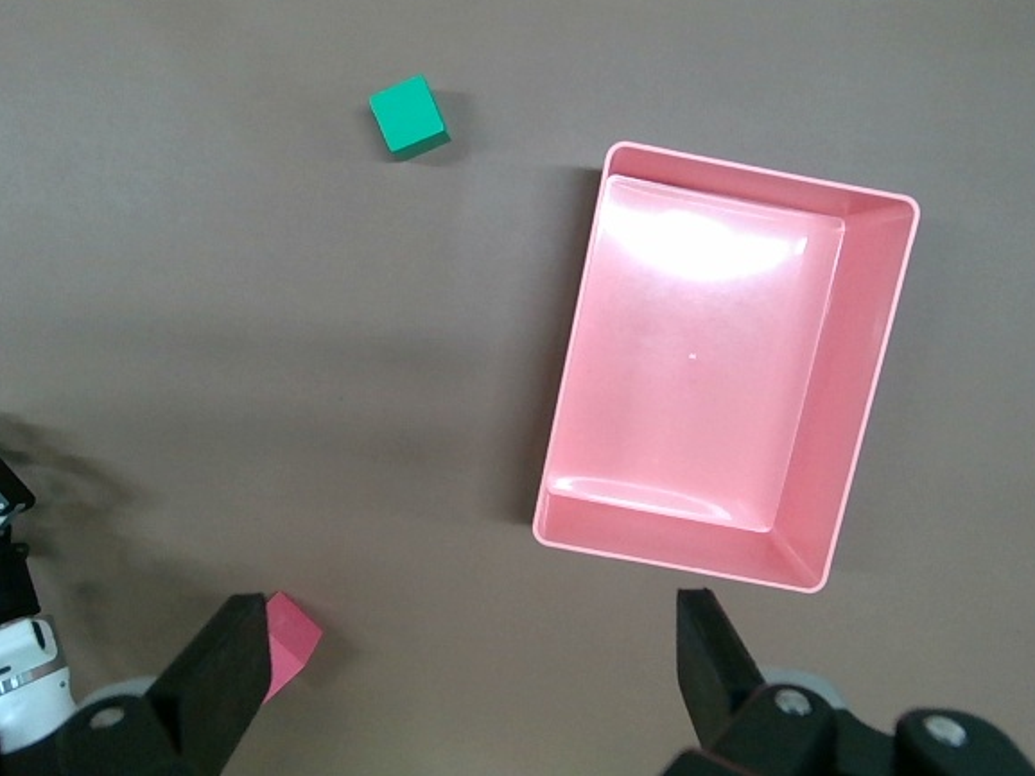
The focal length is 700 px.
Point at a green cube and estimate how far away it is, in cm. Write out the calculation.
Location: (413, 126)
Edge pixels: (394, 84), (422, 150)
Size in pixels = √((422 − 394)² + (150 − 84)²) = 72 px
Physical size ≈ 5.6 cm
Depth = focal length × physical size ÷ size in pixels = 700 × 5.6 ÷ 72 = 54.4 cm
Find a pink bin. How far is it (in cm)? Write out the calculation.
Location: (743, 284)
Edge pixels: (686, 568), (765, 171)
Size in pixels = √((765 − 686)² + (568 − 171)²) = 405 px
Physical size ≈ 33.1 cm
Depth = focal length × physical size ÷ size in pixels = 700 × 33.1 ÷ 405 = 57.2 cm
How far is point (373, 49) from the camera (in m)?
0.607
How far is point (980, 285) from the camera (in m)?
0.620
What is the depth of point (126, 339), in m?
0.649
